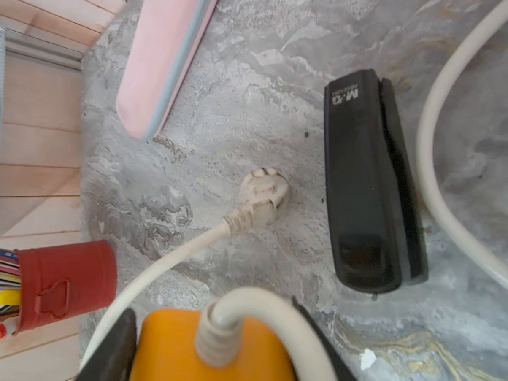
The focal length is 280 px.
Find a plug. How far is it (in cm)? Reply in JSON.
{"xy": [266, 188], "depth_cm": 19.6}
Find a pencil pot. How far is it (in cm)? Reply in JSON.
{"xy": [68, 274], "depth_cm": 35.9}
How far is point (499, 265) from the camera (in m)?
0.120
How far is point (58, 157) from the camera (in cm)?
56.5
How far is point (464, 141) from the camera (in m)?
0.137
